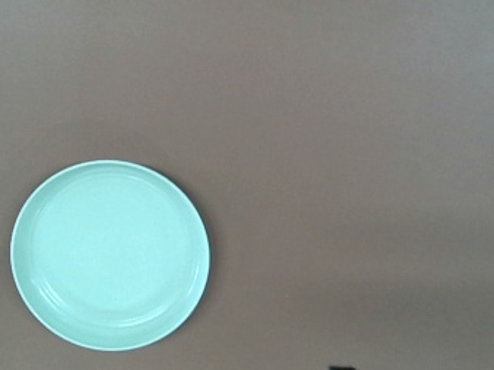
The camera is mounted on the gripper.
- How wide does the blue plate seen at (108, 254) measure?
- That'd be about 20 centimetres.
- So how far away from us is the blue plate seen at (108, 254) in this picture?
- Its depth is about 59 centimetres.
